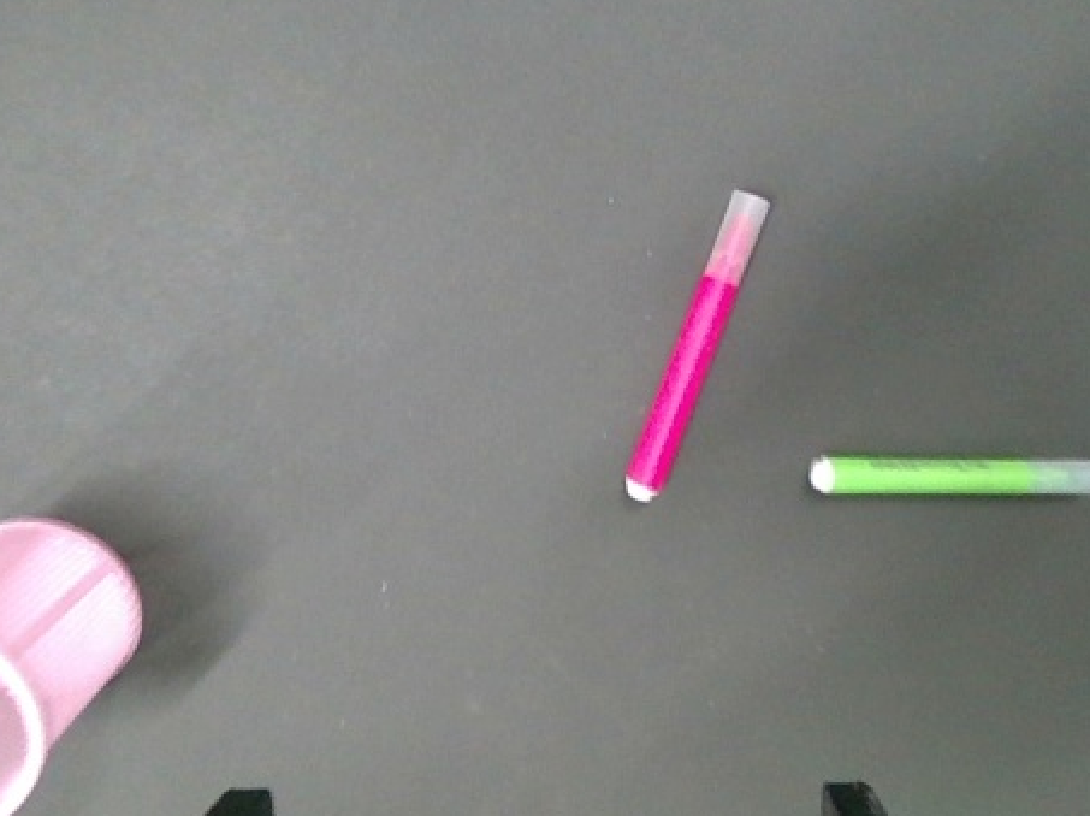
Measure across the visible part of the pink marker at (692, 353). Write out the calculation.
True span: about 13.3 cm
Edges: (638, 498), (752, 196)
Span in pixels = sqrt((752 - 638)^2 + (498 - 196)^2) = 323 px
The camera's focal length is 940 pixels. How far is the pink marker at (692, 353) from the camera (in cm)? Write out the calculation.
Depth = focal length * true span / span in pixels = 940 * 13.3 / 323 = 38.7 cm
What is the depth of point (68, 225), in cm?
35.8
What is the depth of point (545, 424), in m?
0.40
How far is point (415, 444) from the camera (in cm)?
39.6
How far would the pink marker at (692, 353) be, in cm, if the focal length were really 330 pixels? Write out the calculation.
Depth = focal length * true span / span in pixels = 330 * 13.3 / 323 = 13.6 cm
